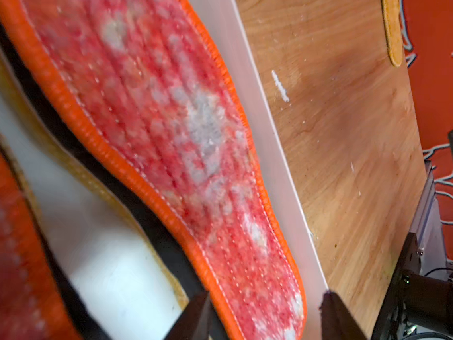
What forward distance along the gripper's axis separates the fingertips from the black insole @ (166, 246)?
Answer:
0.9 inches
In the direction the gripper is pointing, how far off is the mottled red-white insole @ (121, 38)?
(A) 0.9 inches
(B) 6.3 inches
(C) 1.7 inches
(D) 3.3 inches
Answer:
(C)
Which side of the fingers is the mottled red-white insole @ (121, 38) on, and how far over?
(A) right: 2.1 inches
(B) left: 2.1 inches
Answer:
(B)
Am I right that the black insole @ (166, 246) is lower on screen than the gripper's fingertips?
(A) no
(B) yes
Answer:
(A)
